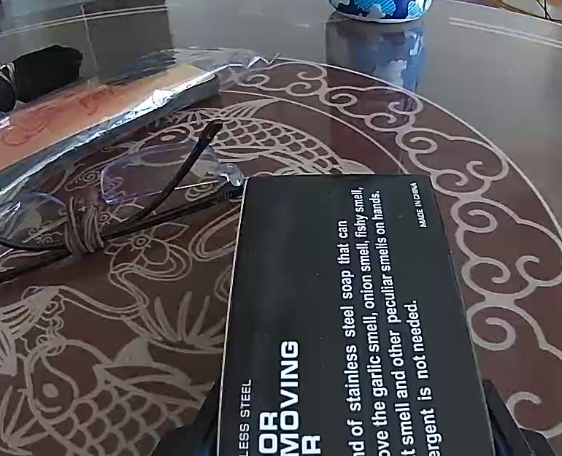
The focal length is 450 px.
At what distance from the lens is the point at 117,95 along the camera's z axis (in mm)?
216

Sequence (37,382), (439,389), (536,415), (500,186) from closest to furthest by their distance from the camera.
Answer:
1. (439,389)
2. (536,415)
3. (37,382)
4. (500,186)

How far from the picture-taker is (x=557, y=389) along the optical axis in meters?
0.11

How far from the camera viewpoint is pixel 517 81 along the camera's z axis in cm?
24.7

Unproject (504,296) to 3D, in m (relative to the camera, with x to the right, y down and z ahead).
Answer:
(0.076, 0.023, 0.137)

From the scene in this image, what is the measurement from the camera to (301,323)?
0.10 metres

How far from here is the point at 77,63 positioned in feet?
0.87

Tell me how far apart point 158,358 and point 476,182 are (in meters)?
0.14

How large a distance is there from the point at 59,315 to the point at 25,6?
12.780 feet

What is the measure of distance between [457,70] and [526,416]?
0.723 ft

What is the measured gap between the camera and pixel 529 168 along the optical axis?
18.5cm

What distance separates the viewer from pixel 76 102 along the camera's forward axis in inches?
8.39

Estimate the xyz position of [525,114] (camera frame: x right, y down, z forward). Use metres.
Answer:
(0.134, -0.067, 0.219)

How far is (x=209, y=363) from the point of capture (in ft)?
0.43

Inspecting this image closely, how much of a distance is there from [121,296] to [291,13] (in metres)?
0.28

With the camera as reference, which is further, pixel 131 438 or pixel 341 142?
pixel 341 142

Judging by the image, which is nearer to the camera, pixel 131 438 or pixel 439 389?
pixel 439 389

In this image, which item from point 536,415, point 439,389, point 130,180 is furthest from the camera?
point 130,180

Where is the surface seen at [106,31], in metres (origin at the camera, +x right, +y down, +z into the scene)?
(-0.167, -0.184, 0.368)

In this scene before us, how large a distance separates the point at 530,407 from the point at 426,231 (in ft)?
0.20

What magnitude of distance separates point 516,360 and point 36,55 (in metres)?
0.31

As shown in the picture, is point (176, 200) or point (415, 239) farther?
point (176, 200)

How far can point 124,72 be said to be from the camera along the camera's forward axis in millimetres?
245
